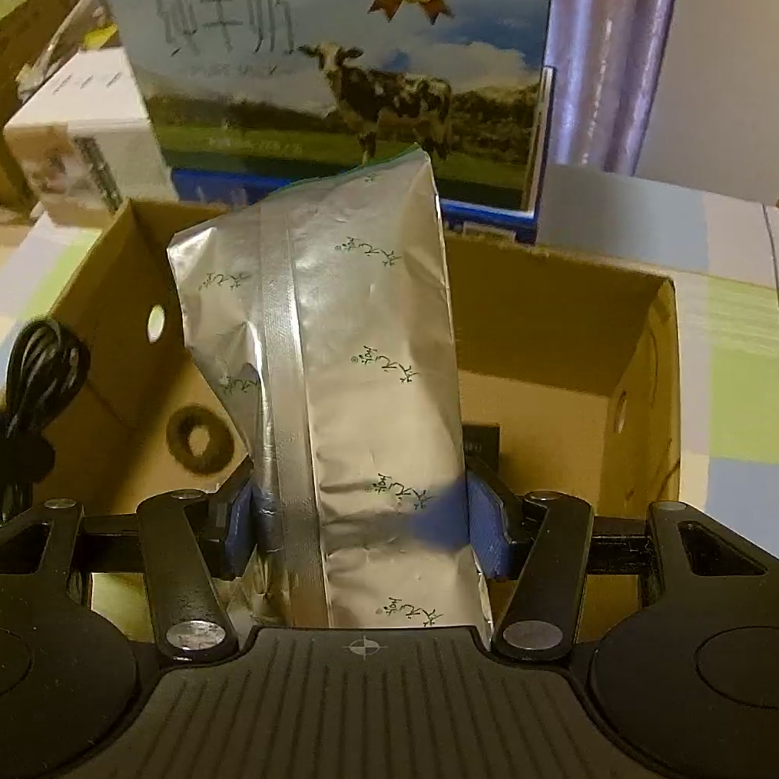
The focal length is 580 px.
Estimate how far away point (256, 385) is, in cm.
12.1
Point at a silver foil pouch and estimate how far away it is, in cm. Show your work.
Pixel: (316, 297)
Endpoints: (235, 424), (458, 394)
Size in pixels = √((458 − 235)² + (424 − 394)²) = 225 px
True size ≈ 5.0 cm
Depth = focal length × true size ÷ size in pixels = 580 × 5.0 ÷ 225 = 12.9 cm
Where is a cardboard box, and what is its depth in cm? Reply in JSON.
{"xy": [307, 20], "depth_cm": 29.0}
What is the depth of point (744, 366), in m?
0.380
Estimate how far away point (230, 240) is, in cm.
13.9
